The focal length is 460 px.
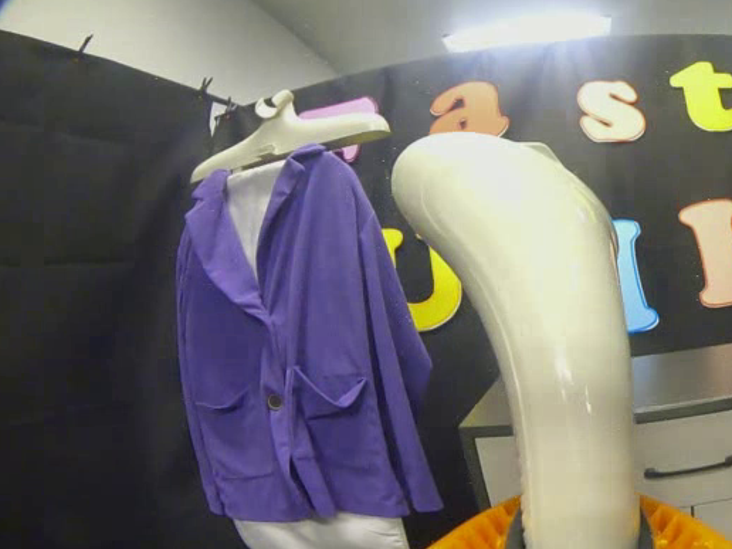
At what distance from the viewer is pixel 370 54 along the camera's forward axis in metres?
3.554

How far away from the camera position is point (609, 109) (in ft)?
3.498

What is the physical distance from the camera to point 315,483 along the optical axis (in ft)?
1.829

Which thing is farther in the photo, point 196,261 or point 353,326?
point 196,261

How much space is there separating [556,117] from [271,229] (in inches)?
34.91

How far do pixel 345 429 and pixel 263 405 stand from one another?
12.6 centimetres

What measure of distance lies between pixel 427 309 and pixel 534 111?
0.686 meters

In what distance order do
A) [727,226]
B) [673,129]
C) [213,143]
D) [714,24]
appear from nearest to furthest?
[727,226], [673,129], [213,143], [714,24]

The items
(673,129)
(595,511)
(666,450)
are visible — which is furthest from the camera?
(673,129)

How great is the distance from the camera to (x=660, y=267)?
36.53 inches

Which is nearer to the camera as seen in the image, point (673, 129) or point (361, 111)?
point (673, 129)

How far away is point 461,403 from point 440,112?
92.0 centimetres

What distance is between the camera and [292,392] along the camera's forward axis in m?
0.597

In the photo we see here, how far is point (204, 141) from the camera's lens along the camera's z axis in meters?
1.570

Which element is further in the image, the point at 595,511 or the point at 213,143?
the point at 213,143

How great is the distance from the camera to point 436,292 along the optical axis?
115.6 centimetres

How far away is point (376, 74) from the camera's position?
4.547 ft

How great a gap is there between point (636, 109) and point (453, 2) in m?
2.393

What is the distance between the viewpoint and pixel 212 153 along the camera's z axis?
5.123ft

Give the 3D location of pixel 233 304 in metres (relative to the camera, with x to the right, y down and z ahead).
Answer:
(-0.204, 0.046, 0.681)

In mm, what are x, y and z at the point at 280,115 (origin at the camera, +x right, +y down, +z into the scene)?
(-172, -300, 758)

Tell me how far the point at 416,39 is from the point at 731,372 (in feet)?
11.941

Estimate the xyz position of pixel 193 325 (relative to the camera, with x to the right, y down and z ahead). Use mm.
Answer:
(-291, 84, 722)
